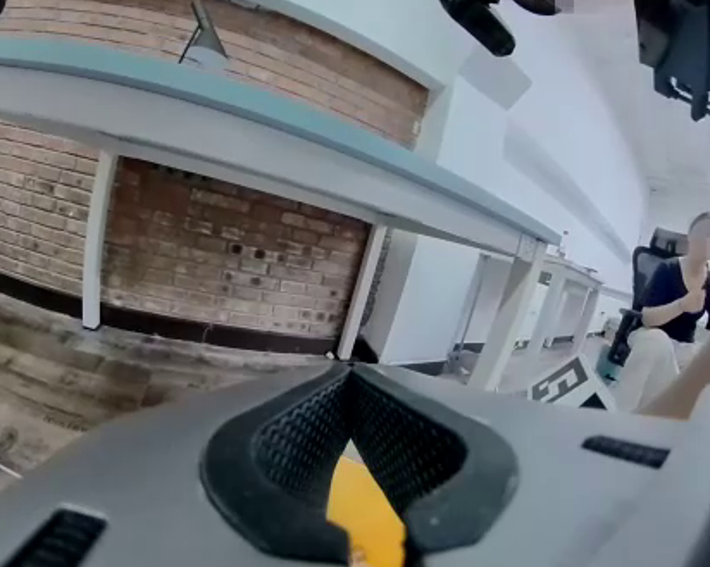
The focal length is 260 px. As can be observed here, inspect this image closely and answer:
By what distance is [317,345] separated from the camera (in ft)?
4.00

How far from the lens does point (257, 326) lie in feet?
3.56

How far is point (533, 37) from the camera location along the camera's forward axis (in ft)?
2.68

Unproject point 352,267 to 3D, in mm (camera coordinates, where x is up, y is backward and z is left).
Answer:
(69, -1178, 12)

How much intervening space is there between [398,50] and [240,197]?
0.90m

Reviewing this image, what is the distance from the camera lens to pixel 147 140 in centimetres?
18.5

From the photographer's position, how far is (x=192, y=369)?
84.1cm

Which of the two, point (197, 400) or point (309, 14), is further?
point (309, 14)

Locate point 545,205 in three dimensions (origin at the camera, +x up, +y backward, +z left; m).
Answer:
(0.556, -1.722, -1.506)

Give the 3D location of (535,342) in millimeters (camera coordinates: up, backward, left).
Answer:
(-296, -1082, -826)

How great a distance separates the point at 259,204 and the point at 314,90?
0.52m

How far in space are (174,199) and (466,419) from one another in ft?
3.46

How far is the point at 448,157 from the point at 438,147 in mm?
65

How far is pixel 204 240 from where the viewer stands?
0.89 metres

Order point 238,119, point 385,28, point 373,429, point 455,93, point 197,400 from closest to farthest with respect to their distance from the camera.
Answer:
point 197,400
point 373,429
point 238,119
point 385,28
point 455,93

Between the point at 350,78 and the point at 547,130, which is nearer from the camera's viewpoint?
the point at 350,78

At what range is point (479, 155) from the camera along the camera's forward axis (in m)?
1.06

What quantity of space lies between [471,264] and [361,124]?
843mm

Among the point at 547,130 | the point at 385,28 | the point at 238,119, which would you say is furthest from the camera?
the point at 547,130

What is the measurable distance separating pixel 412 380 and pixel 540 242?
1.747ft

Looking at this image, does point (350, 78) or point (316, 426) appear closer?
point (316, 426)

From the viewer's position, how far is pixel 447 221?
1.168 ft

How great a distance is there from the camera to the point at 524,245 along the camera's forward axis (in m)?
0.46
